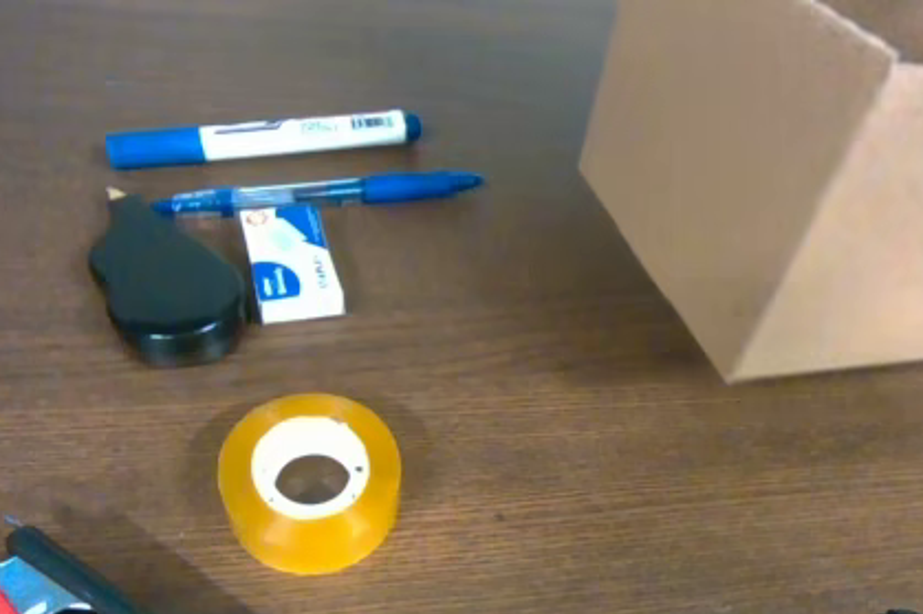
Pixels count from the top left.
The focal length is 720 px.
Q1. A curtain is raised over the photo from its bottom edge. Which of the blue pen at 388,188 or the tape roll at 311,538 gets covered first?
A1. The tape roll.

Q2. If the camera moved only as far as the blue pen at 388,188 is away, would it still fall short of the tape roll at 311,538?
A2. No.

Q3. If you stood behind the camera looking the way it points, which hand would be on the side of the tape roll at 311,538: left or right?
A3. Left.

